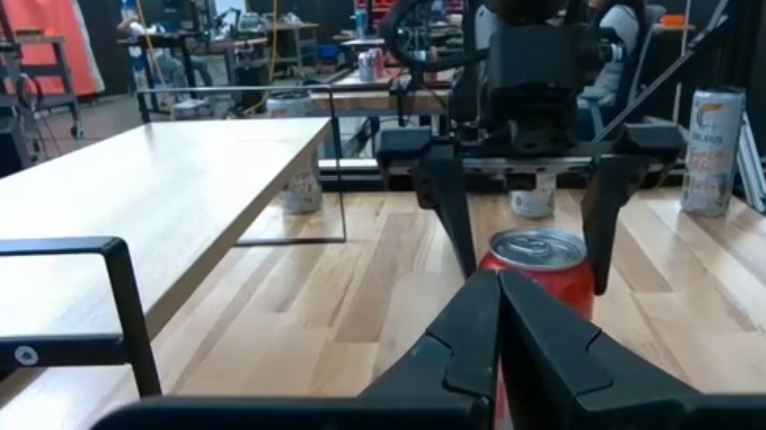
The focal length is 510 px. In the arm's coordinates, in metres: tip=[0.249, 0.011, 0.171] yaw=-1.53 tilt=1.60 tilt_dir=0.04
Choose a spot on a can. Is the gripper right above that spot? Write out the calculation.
Can: pixel (542, 267)
Spot straight below the gripper: below the image
Error right in the image ≈ 0.033 m
Error up in the image ≈ 0.146 m
Image right, in the arm's axes = (cos(yaw), sin(yaw)) = (cos(-1.53), sin(-1.53)) = (0.041, -0.999)
Image up, in the arm's axes = (-sin(yaw), cos(yaw)) = (0.999, 0.041)
Move = error right · image right + error up · image up = 0.033 · (0.041, -0.999) + 0.146 · (0.999, 0.041) = (0.147, -0.027) m
Goal = tip + move = (0.249, 0.011) + (0.147, -0.027) = (0.396, -0.016) m
Distance to move = √(0.147² + (-0.027)²) = 0.149 m
Lined up (within 0.02 m)? 0.149 ≥ 0.02, so no
